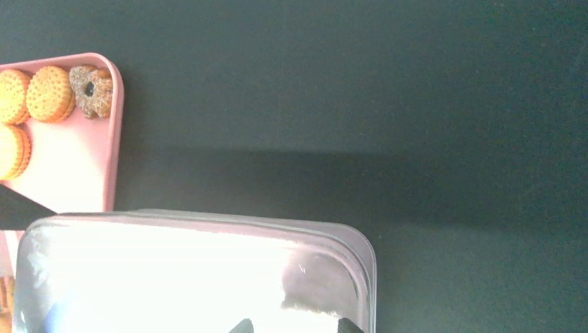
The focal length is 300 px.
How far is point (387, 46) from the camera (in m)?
0.173
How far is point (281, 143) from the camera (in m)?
0.189
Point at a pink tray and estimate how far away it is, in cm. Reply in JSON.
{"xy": [66, 180], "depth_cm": 24.4}
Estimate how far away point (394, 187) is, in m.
0.165
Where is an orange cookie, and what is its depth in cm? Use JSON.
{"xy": [15, 80], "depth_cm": 25.9}
